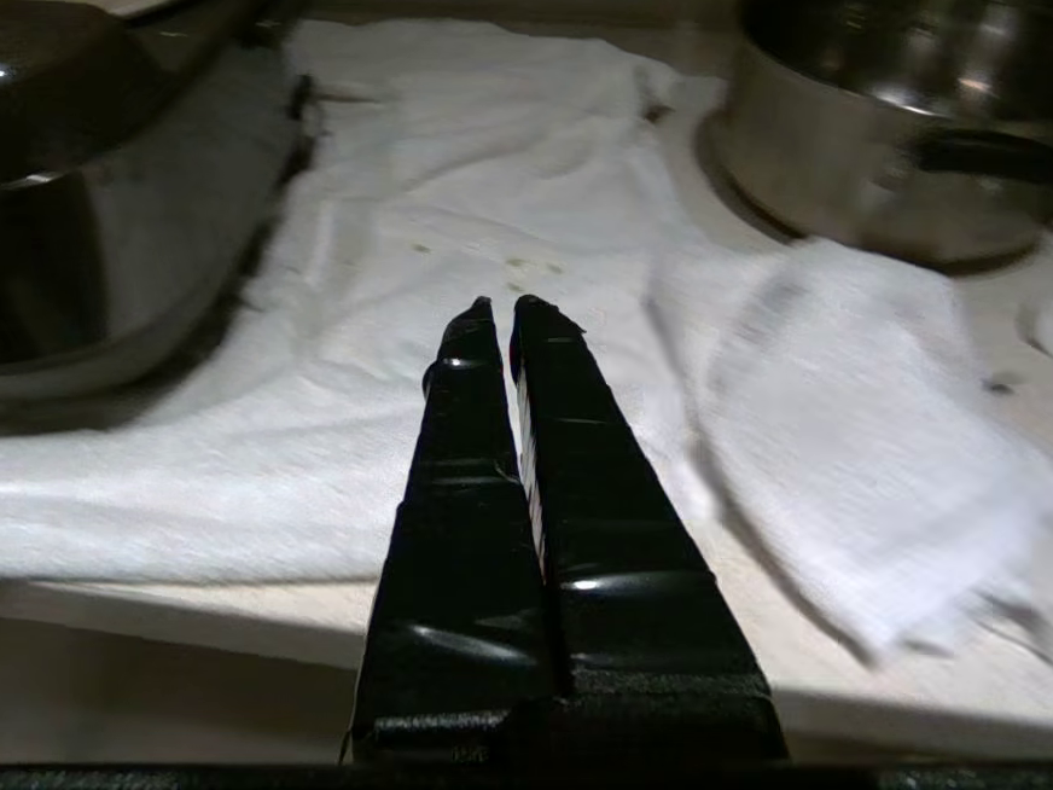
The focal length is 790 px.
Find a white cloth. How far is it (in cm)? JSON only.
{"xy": [905, 504], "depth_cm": 33.5}
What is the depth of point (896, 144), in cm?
45.4
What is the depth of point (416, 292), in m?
0.47
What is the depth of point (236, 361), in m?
0.44
